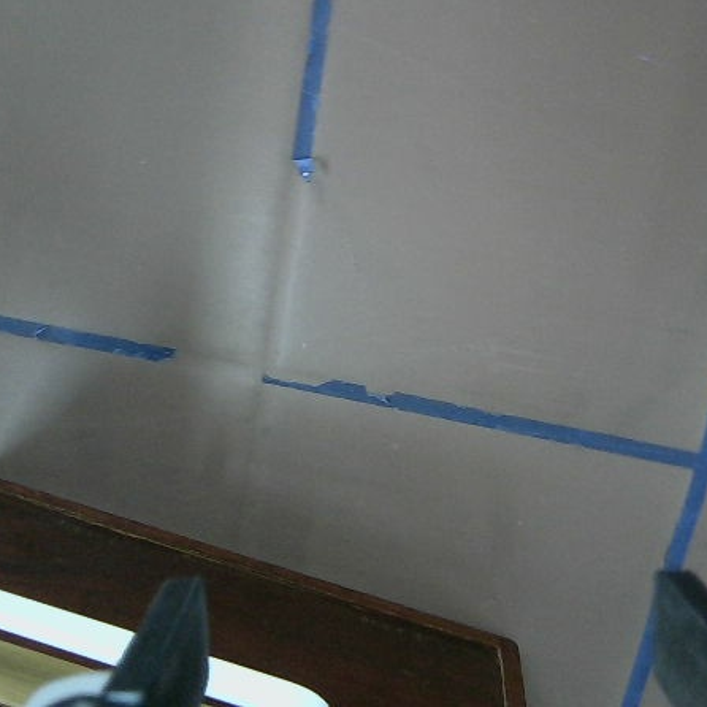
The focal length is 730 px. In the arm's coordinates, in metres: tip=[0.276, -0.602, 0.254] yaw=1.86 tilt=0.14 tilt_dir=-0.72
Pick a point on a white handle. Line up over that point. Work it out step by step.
White handle: pixel (75, 634)
Spot straight below the gripper: (446, 355)
Offset right in the picture ≈ -0.139 m
Offset up in the picture ≈ -0.078 m
Picture right, in the arm's axes = (cos(yaw), sin(yaw)) = (cos(1.86), sin(1.86)) = (-0.285, 0.958)
Picture up, in the arm's axes = (-sin(yaw), cos(yaw)) = (-0.958, -0.285)
Move = offset right × picture right + offset up × picture up = -0.139 × (-0.285, 0.958) + (-0.078) × (-0.958, -0.285) = (0.114, -0.111) m
Target = tip + move = (0.276, -0.602) + (0.114, -0.111) = (0.390, -0.713) m
Distance to move = √(0.114² + (-0.111)²) = 0.159 m
Lined up before moving (within 0.02 m)? 0.159 ≥ 0.02, so no
